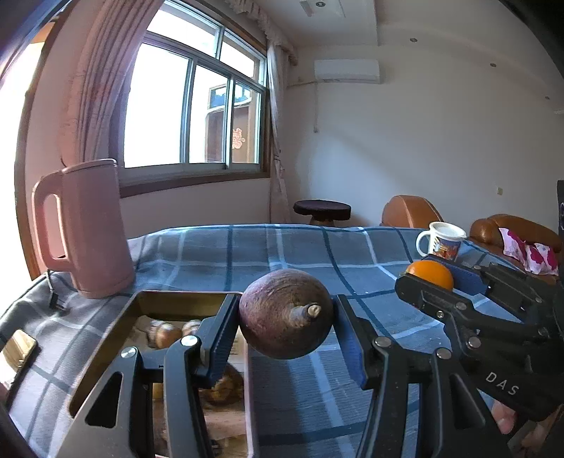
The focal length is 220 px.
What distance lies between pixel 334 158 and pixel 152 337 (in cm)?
262.9

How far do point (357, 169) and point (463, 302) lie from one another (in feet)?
8.478

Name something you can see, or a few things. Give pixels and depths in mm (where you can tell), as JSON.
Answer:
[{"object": "stubby stem", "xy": [313, 311], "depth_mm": 86}, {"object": "stool", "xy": [323, 209], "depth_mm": 2125}, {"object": "pink electric kettle", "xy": [82, 229]}, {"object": "open metal tin", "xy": [183, 298], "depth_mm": 245}]

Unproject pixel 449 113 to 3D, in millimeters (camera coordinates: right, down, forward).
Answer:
(1976, -1552, 1659)

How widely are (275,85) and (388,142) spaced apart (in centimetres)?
143.9

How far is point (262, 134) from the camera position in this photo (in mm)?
2239

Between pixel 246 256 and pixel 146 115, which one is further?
pixel 146 115

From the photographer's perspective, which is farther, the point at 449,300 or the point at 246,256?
the point at 246,256

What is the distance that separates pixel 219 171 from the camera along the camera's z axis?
5.632ft

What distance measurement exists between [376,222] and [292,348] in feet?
8.704

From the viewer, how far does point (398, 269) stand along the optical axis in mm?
420

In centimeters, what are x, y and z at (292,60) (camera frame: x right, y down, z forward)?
(11.4, -237.8, 207.6)

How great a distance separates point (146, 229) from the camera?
3.553ft

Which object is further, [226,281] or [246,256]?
[246,256]

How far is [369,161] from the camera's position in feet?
7.500

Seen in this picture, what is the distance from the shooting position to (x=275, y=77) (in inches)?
73.77

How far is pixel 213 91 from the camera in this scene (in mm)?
1447

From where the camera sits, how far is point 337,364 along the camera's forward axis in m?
0.200
